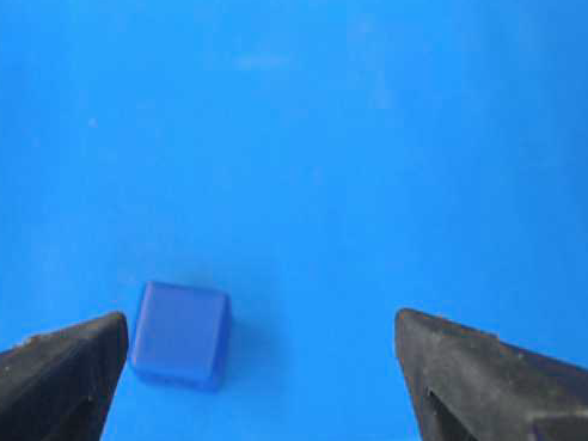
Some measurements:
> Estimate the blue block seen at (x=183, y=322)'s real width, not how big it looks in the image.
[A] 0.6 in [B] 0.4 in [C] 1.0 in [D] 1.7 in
[D] 1.7 in
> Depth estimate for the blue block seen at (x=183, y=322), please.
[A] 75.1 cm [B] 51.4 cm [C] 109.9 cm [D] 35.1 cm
[D] 35.1 cm
